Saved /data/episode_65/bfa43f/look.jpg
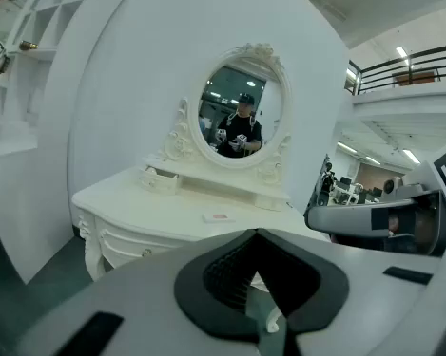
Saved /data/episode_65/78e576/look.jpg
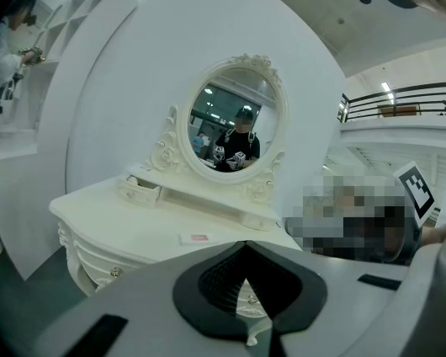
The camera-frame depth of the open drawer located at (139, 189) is 439 mm.
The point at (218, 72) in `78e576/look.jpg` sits 545 mm from the camera.
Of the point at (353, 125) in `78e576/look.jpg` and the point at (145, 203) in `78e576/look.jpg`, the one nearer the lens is the point at (145, 203) in `78e576/look.jpg`.
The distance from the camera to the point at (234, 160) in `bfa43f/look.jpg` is 774 mm.
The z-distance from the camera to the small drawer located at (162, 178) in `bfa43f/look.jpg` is 584 mm.
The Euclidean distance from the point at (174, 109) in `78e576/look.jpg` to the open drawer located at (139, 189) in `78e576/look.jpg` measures 393 mm.
